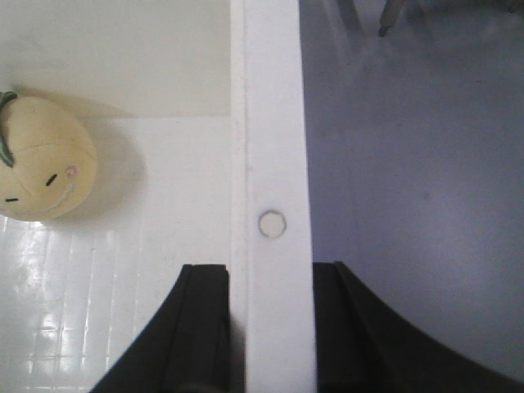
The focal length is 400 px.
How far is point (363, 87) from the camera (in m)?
1.328
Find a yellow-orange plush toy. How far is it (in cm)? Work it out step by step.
Pixel: (47, 155)
Endpoints: (48, 101), (48, 219)
Size in pixels = 219 - 101 = 118 px
Real size: about 8.4 cm
Distance from the camera = focal length * real size / size in pixels = 400 * 8.4 / 118 = 28.5 cm
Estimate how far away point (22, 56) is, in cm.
25.9
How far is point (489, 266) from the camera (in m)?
1.175
